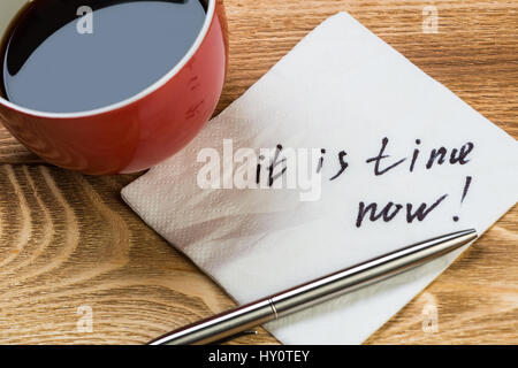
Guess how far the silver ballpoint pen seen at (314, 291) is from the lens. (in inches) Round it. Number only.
14
